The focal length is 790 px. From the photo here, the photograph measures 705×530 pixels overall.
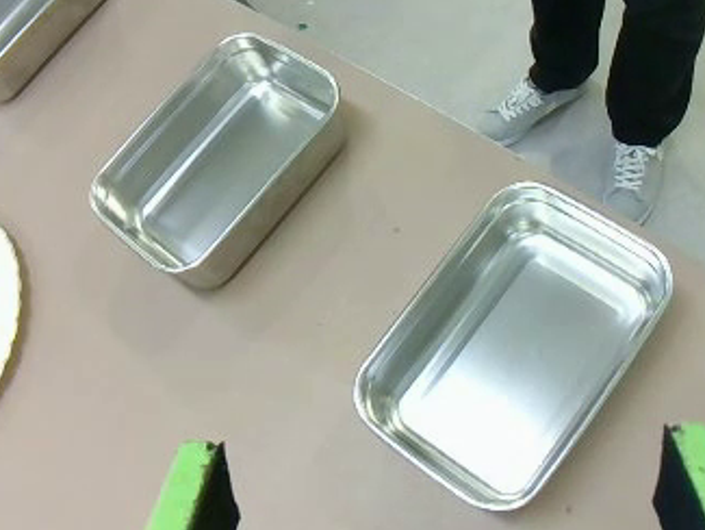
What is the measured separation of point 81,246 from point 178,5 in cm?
25.0

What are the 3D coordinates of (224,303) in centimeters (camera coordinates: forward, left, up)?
(56.7, 9.4, -2.8)

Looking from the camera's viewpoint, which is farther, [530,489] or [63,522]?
[63,522]

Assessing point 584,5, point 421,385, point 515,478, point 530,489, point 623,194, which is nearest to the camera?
point 530,489

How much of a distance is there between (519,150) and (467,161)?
1.073 meters

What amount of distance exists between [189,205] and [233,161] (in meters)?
0.049

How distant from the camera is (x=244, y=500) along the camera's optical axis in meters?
0.505

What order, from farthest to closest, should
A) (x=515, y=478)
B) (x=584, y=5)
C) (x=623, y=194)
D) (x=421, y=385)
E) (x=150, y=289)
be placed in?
(x=623, y=194) > (x=584, y=5) > (x=150, y=289) > (x=421, y=385) > (x=515, y=478)

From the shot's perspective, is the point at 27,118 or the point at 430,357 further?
the point at 27,118

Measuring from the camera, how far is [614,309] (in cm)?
49.2

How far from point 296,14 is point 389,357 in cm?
160.1

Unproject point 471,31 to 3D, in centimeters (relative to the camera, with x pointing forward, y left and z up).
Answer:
(174.8, -27.3, 54.1)

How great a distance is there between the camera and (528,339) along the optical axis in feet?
1.644

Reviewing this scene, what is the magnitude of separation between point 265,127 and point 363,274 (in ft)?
0.513

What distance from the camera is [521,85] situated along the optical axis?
1.537 metres

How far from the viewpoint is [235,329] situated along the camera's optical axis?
556 mm

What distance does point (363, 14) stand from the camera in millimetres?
1851

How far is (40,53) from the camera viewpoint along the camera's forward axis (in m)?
0.707

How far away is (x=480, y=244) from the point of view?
0.489 m

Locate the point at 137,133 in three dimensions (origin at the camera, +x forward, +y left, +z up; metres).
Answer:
(0.579, 0.165, 0.099)

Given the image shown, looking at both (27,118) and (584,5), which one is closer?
(27,118)

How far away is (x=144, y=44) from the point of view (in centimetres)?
69.5

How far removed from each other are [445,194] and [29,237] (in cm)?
36.0
